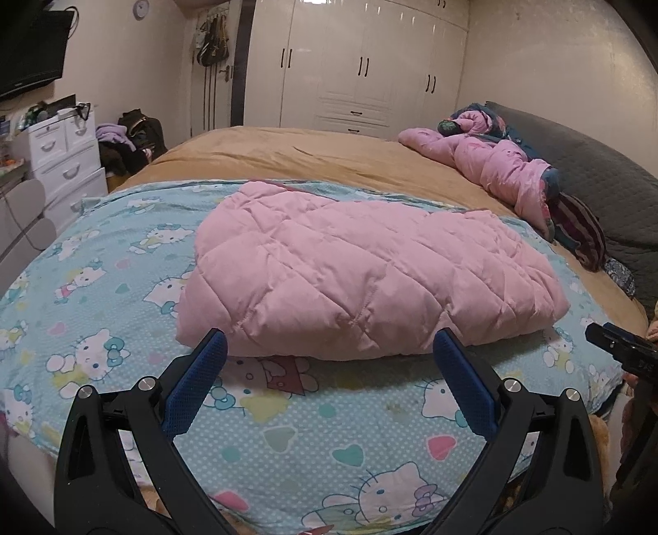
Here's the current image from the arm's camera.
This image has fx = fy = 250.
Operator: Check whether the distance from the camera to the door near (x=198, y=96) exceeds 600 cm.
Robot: No.
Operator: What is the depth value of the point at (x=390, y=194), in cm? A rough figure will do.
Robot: 69 cm.
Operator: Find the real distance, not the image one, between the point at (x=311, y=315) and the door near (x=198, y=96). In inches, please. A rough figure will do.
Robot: 134 in.
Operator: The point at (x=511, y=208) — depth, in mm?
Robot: 912 mm.
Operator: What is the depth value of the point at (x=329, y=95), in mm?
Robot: 2230 mm.
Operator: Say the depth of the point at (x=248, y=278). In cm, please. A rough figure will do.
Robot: 22 cm.
